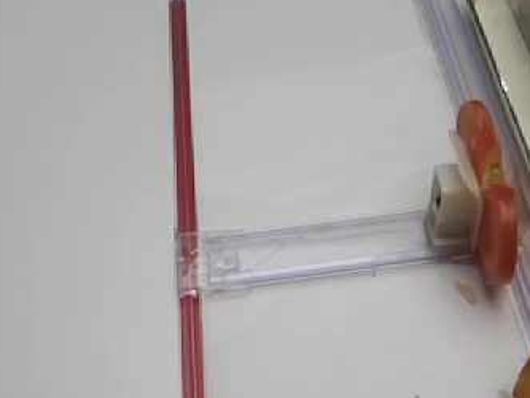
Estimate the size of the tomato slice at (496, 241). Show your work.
Physical size ≈ 4.6 cm
Endpoints: (495, 286), (499, 185)
Apparent size = sqrt((499 - 495)^2 + (286 - 185)^2) = 101 px
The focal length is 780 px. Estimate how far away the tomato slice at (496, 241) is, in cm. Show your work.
Distance from the camera = focal length * physical size / apparent size = 780 * 4.6 / 101 = 35.5 cm
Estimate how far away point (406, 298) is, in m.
0.390
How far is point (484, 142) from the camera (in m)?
0.365
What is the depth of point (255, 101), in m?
0.475
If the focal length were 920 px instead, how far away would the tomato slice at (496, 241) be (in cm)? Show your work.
Distance from the camera = focal length * physical size / apparent size = 920 * 4.6 / 101 = 41.9 cm
